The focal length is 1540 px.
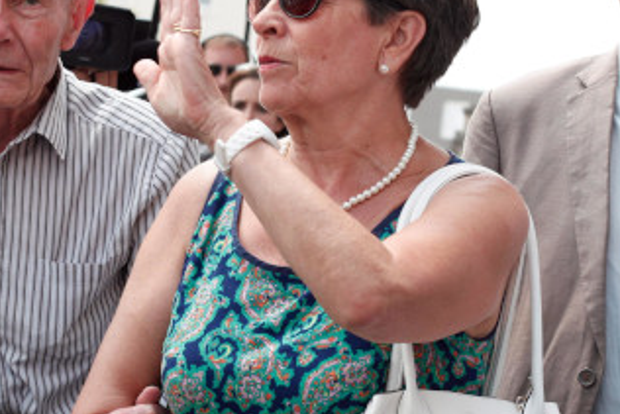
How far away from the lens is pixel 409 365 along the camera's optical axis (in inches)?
90.3

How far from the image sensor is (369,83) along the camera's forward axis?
2638 millimetres

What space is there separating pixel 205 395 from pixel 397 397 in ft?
1.19

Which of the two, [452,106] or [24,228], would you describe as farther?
[452,106]

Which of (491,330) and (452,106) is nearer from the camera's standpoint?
(491,330)

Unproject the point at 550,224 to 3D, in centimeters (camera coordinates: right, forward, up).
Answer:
(53, 343, -4)

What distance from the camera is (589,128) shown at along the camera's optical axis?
3493 millimetres

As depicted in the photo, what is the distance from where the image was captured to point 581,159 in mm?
3468

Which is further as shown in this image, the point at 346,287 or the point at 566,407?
the point at 566,407

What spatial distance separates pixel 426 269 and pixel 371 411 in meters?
0.22

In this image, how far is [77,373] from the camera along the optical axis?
10.1 ft

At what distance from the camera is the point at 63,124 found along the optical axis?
3.12 meters

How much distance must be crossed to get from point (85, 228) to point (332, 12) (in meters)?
0.82

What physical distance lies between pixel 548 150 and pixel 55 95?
3.76 ft

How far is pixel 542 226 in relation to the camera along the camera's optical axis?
3450 millimetres

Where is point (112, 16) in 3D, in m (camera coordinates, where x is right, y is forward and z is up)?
(-0.62, 4.83, 0.60)

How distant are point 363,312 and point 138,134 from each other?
1084 millimetres

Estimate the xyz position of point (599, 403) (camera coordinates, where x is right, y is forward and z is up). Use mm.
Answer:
(616, 3321, -418)

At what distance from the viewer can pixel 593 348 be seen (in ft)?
10.8

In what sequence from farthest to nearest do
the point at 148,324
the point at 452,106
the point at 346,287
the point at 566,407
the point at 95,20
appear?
the point at 452,106
the point at 95,20
the point at 566,407
the point at 148,324
the point at 346,287

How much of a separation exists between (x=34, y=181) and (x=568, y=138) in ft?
4.02

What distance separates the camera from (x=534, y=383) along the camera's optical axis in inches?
91.9

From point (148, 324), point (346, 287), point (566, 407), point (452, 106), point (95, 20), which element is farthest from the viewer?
point (452, 106)
